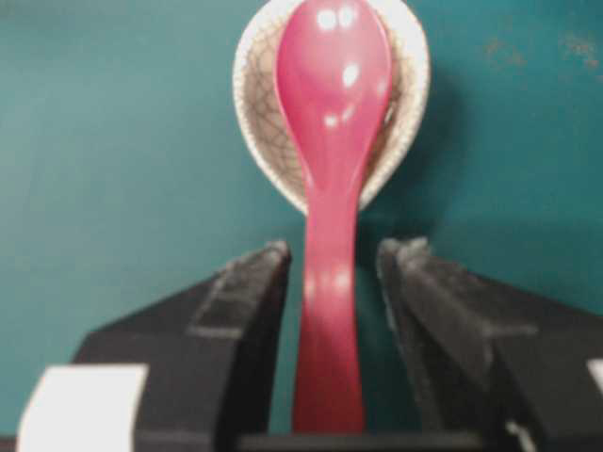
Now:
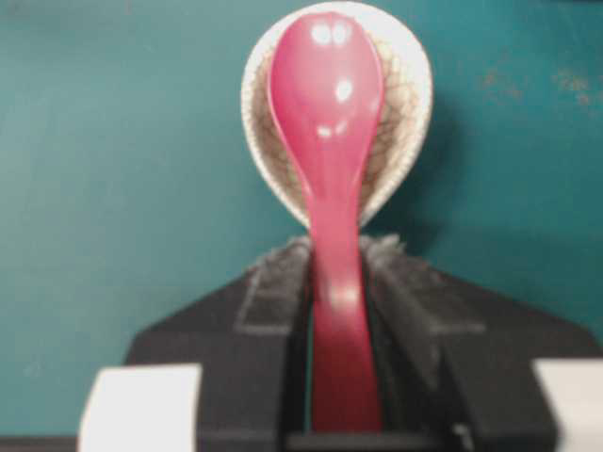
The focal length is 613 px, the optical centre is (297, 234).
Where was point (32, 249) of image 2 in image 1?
[32, 250]
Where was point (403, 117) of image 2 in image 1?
[401, 94]
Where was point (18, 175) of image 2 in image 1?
[14, 176]
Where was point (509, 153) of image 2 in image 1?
[514, 124]
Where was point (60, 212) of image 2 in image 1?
[58, 211]
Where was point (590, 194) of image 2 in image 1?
[601, 163]
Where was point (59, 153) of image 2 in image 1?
[55, 152]
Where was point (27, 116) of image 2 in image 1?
[21, 115]
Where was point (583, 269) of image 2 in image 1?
[596, 242]
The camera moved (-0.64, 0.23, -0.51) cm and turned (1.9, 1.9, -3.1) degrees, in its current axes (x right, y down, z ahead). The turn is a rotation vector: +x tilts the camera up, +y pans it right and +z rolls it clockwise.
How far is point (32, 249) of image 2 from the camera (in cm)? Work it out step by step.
Match in image 1: (32, 250)
Lens distortion: small
With the camera's turn undone = (32, 250) rotated by (-1.9, -1.9, 3.1) degrees = (6, 256)
Parallax in x = 6 - 32 = -26 px
Pixels from centre = 6 - 297 = -291 px
Depth = (focal length * move right - pixels from centre * move ahead) / parallax = (613 * (-0.64) - (-291) * (-0.51)) / (-26) = (-392.32 - 148.41) / (-26) = -540.73 / (-26) = 20.8 cm
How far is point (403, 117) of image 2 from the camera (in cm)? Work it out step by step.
Match in image 1: (401, 94)
Lens distortion: small
With the camera's turn undone = (401, 94) rotated by (-1.9, -1.9, 3.1) degrees = (386, 121)
Parallax in x = 386 - 403 = -17 px
Pixels from centre = 386 - 297 = 89 px
Depth = (focal length * move right - pixels from centre * move ahead) / parallax = (613 * (-0.64) - 89 * (-0.51)) / (-17) = (-392.32 - (-45.39)) / (-17) = -346.93 / (-17) = 20.4 cm
